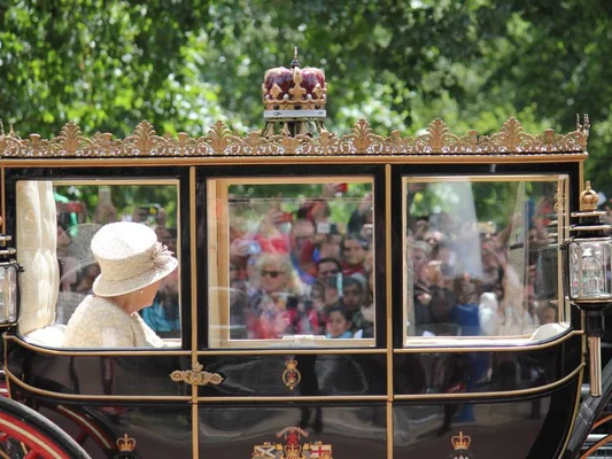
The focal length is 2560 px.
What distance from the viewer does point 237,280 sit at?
1186cm

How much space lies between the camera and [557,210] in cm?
1097

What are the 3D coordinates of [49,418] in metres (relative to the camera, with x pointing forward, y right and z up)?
(10.79, -1.08, -0.80)

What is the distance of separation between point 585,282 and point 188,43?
44.6ft

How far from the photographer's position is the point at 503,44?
3042cm

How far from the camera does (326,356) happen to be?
10594mm

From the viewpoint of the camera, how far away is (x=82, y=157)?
1066 cm

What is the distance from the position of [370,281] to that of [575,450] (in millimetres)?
1369

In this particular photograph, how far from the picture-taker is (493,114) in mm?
39368

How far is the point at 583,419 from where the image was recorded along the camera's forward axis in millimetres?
10950

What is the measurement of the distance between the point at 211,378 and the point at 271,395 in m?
0.26

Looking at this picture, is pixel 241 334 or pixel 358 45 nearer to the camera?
pixel 241 334

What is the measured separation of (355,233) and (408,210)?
108cm

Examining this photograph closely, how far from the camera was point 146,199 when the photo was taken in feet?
39.6

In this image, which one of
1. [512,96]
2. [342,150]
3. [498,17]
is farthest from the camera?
[512,96]

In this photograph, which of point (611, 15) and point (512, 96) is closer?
point (611, 15)

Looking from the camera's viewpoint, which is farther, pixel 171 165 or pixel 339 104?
pixel 339 104

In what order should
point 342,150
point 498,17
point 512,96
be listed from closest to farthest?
point 342,150
point 498,17
point 512,96

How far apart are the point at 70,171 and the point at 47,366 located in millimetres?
825

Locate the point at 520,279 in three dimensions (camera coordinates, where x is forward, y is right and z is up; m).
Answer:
(11.57, 0.97, -0.23)

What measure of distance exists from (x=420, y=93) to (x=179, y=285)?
13.1 m

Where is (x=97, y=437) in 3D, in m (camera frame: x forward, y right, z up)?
(10.71, -0.88, -0.87)

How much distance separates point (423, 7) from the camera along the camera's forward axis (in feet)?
75.0
